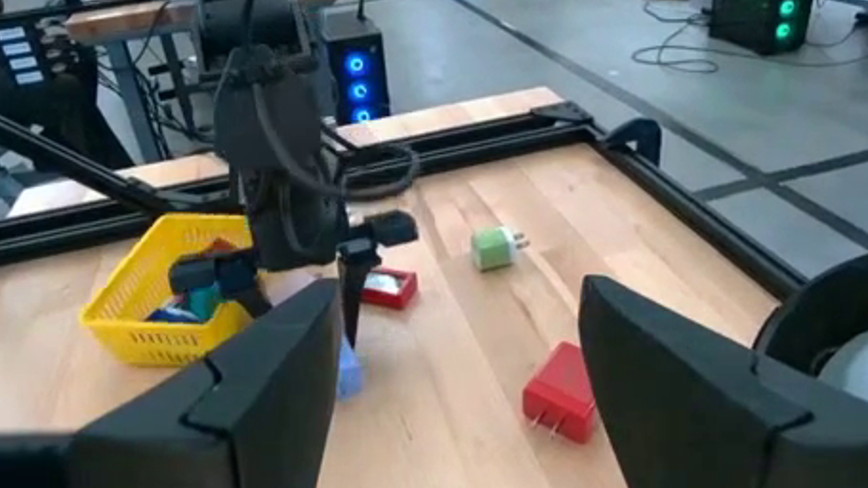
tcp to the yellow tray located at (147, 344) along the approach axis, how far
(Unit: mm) 322
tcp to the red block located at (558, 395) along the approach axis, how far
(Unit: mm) 239
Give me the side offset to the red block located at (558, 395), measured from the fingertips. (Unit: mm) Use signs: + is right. +86
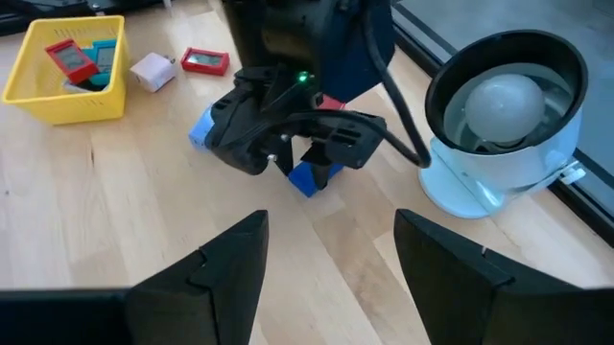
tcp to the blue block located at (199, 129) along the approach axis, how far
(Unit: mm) 270
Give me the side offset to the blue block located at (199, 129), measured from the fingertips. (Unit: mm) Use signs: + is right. -139
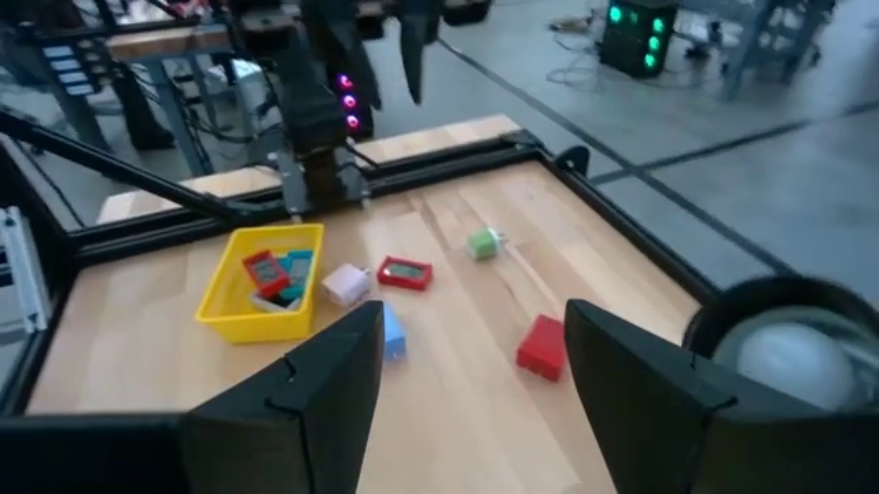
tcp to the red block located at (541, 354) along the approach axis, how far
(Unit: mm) 277
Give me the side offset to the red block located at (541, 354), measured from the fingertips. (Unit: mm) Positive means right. +91
